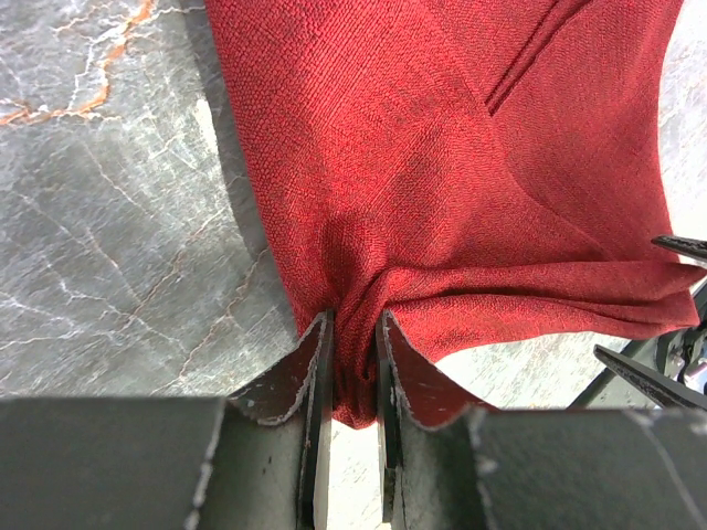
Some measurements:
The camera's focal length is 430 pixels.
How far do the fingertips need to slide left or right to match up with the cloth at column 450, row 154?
Right: 1.4 in
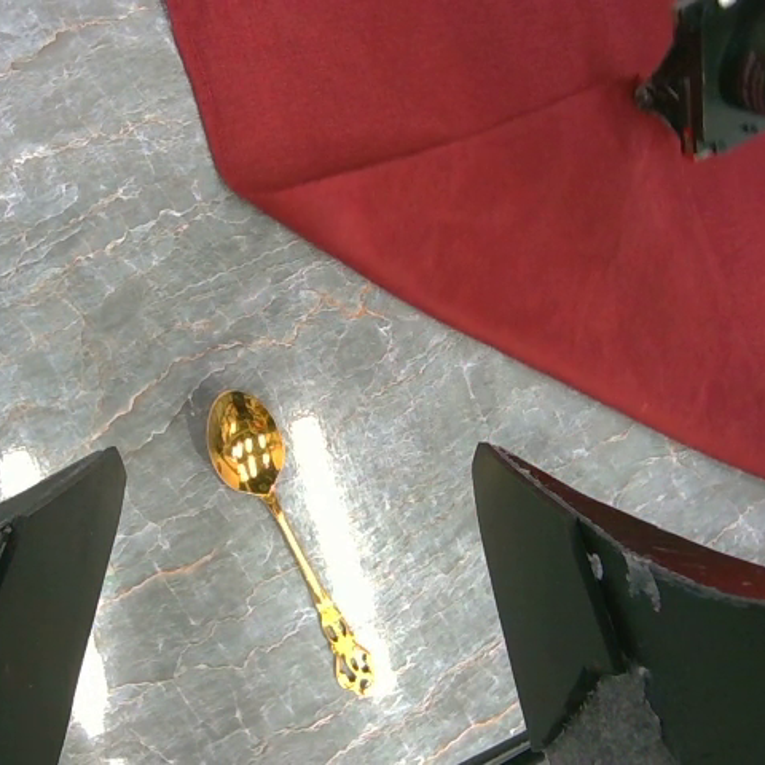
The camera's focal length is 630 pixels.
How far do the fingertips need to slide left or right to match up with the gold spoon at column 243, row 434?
Left: 1.2 in
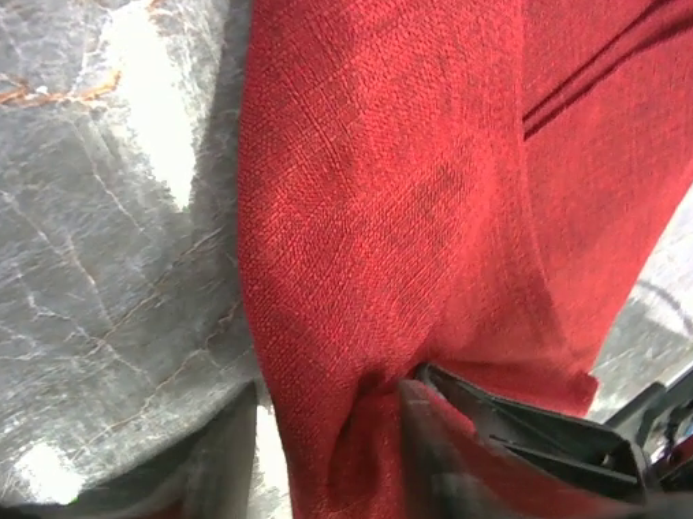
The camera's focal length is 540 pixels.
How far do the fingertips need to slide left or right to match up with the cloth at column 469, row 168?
Right: 1.7 in
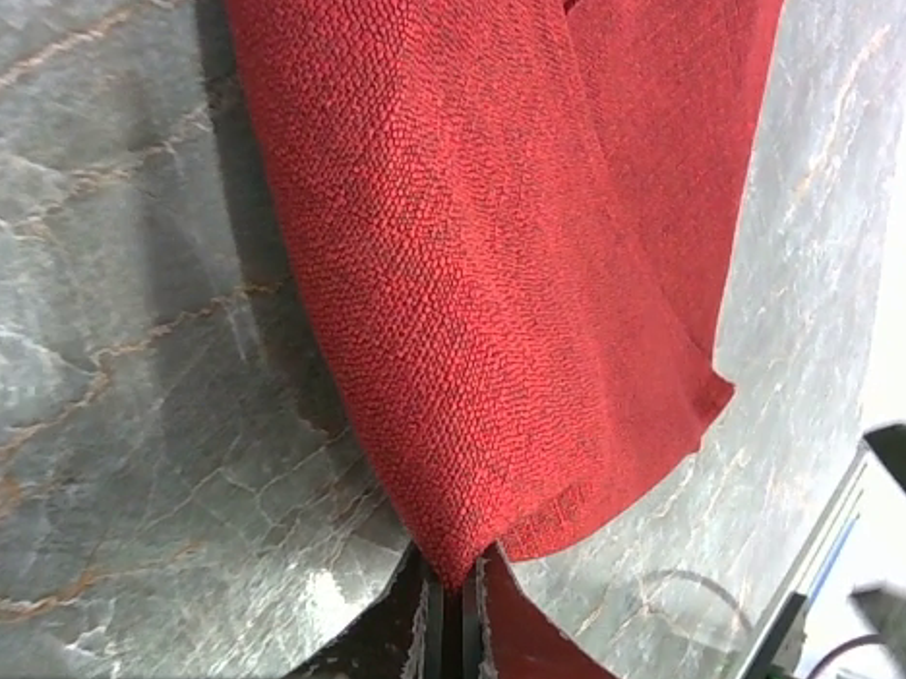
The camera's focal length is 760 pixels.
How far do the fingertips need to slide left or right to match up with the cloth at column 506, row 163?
Right: 0.4 in
